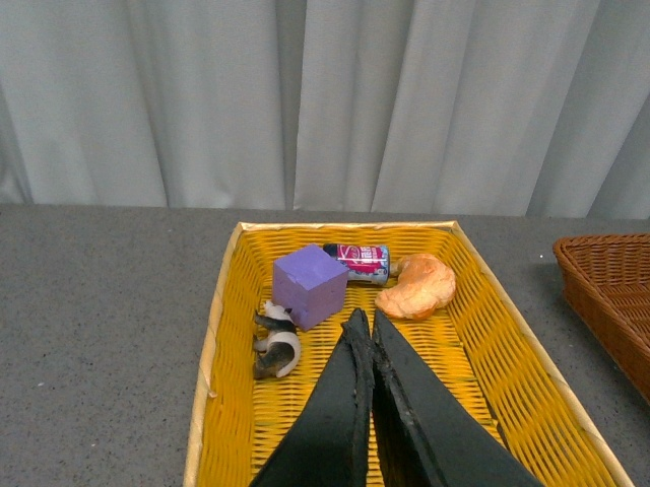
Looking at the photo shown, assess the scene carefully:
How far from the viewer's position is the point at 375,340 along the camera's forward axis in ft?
0.28

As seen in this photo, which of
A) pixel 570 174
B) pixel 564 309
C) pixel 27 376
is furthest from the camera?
pixel 570 174

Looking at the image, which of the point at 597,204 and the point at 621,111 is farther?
the point at 597,204

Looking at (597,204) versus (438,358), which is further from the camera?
(597,204)

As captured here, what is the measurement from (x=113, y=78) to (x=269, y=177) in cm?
23.8

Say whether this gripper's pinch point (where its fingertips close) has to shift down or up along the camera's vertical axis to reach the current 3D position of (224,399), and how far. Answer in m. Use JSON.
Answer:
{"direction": "down", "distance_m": 0.098}

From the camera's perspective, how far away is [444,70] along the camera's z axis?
1.698ft

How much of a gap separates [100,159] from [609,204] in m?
0.83

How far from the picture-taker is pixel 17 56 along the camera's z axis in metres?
0.49

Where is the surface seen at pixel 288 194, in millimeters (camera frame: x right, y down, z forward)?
(-56, -87, 637)

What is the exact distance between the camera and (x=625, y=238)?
20.07 inches

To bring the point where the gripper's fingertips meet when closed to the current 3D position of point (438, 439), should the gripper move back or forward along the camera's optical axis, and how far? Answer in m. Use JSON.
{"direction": "back", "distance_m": 0.041}

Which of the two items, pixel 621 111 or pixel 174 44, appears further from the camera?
pixel 621 111

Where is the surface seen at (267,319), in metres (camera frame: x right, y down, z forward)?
(-0.055, 0.067, 0.390)

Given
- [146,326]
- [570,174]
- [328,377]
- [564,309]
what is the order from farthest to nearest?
[570,174]
[564,309]
[146,326]
[328,377]

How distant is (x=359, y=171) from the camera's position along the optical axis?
0.62m

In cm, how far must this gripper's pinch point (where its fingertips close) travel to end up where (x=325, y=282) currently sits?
30.5

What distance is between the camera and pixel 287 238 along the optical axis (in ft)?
1.65

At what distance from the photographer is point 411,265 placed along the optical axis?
1.525 ft

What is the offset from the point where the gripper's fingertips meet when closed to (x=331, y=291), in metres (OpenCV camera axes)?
(-0.003, 0.025, 0.321)

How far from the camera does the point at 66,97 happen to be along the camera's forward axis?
52.5 centimetres

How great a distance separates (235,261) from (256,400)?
15.2 centimetres

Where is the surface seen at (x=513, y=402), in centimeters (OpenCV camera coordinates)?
(16.5, 13.4, 35.2)

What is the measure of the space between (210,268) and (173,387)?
0.18m

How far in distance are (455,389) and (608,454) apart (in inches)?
5.12

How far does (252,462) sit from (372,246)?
266 mm

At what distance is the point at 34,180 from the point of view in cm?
59.6
